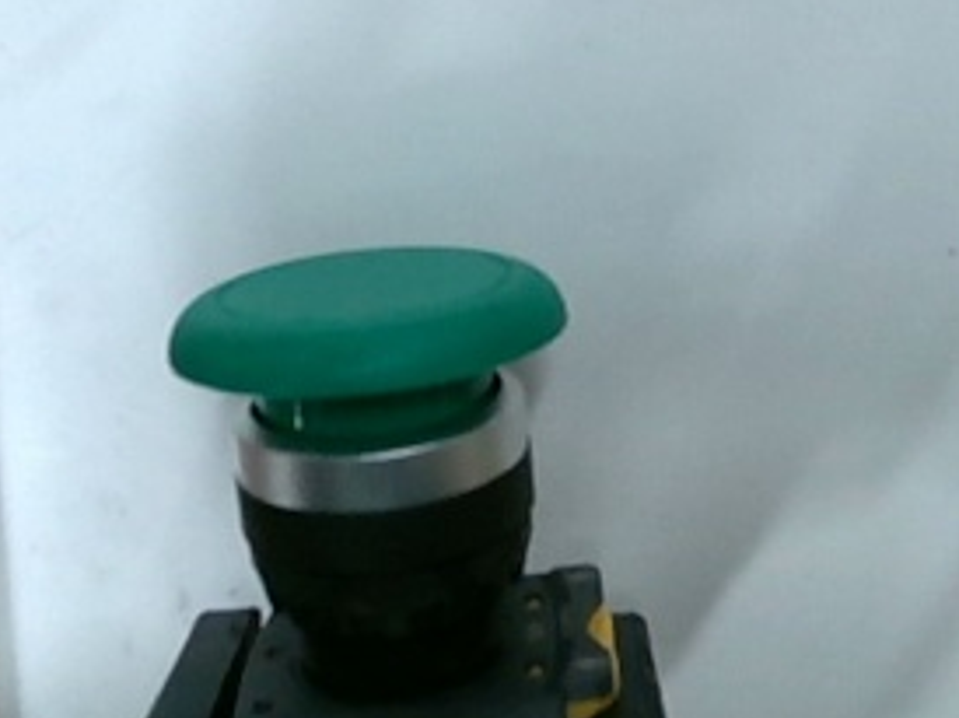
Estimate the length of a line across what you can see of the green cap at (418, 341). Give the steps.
Real size ≈ 4.0 cm
Edges: (178, 373), (563, 322)
Size in pixels = √((563 − 178)² + (373 − 322)²) = 388 px
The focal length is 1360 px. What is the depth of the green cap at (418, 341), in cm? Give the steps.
Depth = focal length × real size ÷ size in pixels = 1360 × 4.0 ÷ 388 = 14.0 cm
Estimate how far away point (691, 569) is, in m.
0.239
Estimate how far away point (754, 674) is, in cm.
24.4
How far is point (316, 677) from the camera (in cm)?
13.6
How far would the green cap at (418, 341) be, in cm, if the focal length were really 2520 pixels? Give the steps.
Depth = focal length × real size ÷ size in pixels = 2520 × 4.0 ÷ 388 = 26.0 cm
